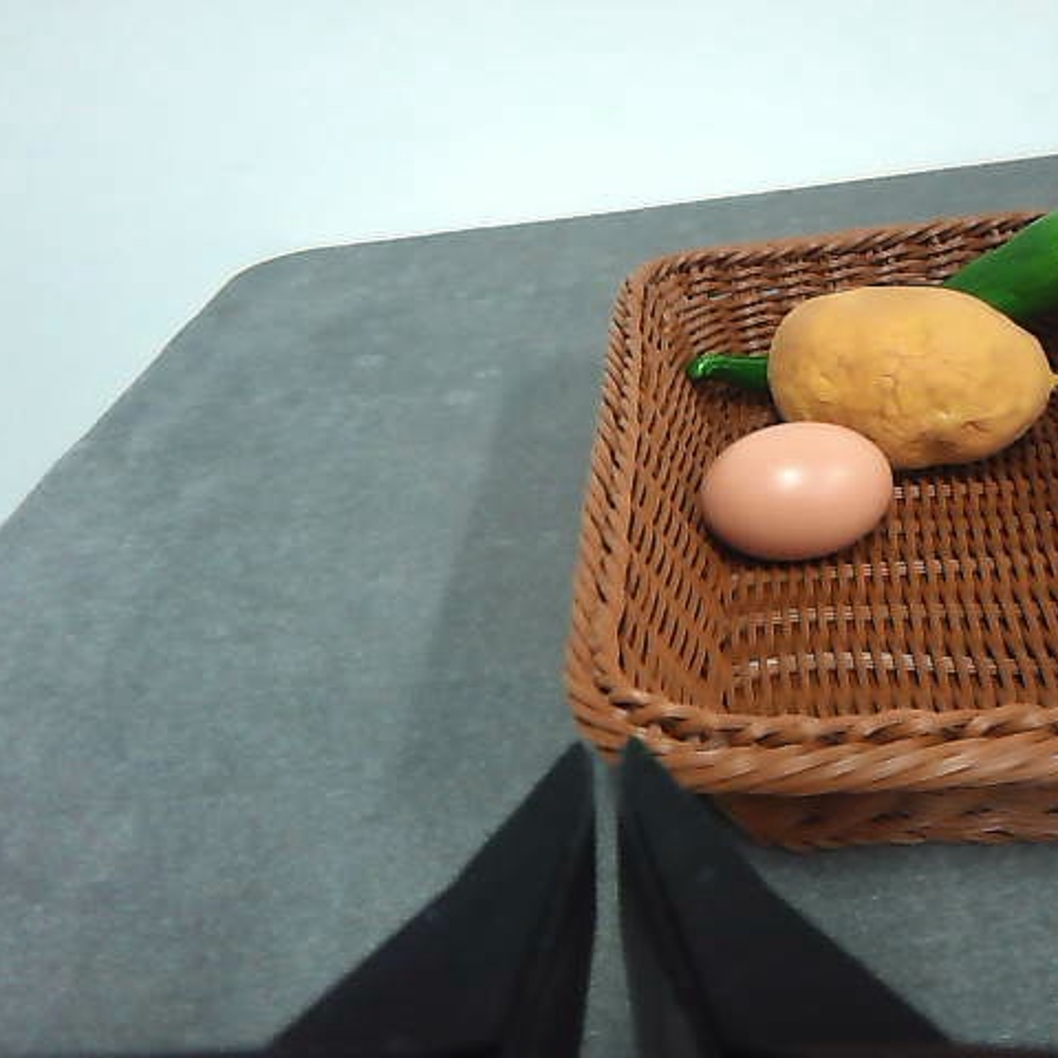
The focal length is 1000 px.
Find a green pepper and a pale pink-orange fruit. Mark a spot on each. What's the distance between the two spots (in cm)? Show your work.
Green pepper: pixel (1043, 261), depth ≈ 36.2 cm
Pale pink-orange fruit: pixel (799, 488), depth ≈ 30.1 cm
Offset across the image ≈ 13.0 cm
Depth offset = 36.2 − 30.1 = 6.1 cm
Total distance = √(offset across the image² + depth offset²) = √(13.0² + 6.1²) = 14.4 cm
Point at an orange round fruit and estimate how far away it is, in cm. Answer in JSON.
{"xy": [909, 371], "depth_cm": 32.1}
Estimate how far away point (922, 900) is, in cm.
23.1
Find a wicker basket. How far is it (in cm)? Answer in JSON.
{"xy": [942, 741], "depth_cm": 19.2}
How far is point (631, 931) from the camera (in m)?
0.110
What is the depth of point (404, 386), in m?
0.504
